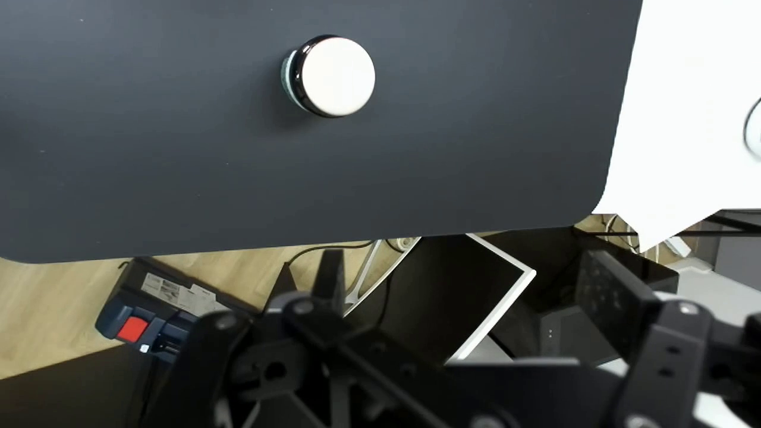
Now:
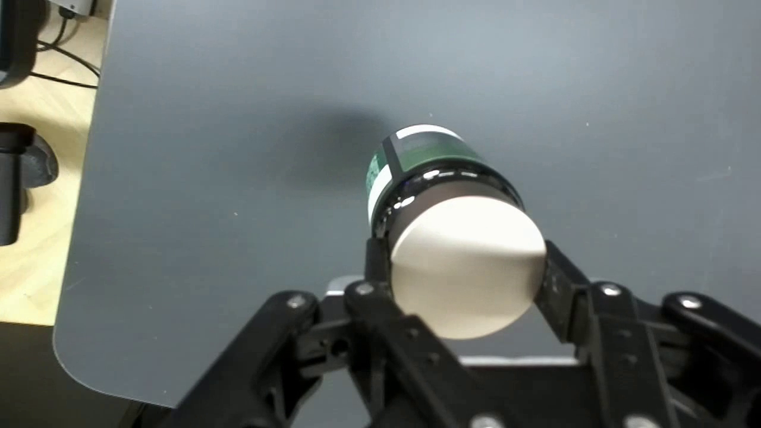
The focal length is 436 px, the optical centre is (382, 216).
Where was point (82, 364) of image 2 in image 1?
[1, 239]
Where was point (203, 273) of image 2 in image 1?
[79, 98]
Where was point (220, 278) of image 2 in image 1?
[98, 99]
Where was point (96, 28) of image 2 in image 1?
out of view
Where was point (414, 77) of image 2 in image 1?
out of view
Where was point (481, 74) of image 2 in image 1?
out of view
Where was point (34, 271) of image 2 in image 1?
out of view
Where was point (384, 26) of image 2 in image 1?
out of view
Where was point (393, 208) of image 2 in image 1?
moved
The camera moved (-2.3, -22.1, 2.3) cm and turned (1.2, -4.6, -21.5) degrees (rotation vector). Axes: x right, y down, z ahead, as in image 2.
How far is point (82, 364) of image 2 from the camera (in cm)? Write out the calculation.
Match in image 1: (1, 239)
Lens distortion: small
With the camera's turn undone = (1, 239) rotated by (-1.2, 4.6, 21.5) degrees = (74, 120)
Parallax in y = 120 - 364 = -244 px
Pixels from centre = 120 - 216 = -96 px
Depth = (focal length * move down - pixels from centre * move ahead) / parallax = (436 * (-22.1) - (-96) * 2.3) / (-244) = (-9635.6 - (-220.8)) / (-244) = -9414.8 / (-244) = 38.6 cm
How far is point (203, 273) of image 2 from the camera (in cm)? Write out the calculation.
Match in image 1: (79, 98)
Lens distortion: small
With the camera's turn undone = (79, 98) rotated by (-1.2, 4.6, 21.5) degrees = (188, 22)
Parallax in y = 22 - 273 = -251 px
Pixels from centre = 22 - 216 = -194 px
Depth = (focal length * move down - pixels from centre * move ahead) / parallax = (436 * (-22.1) - (-194) * 2.3) / (-251) = (-9635.6 - (-446.2)) / (-251) = -9189.4 / (-251) = 36.6 cm
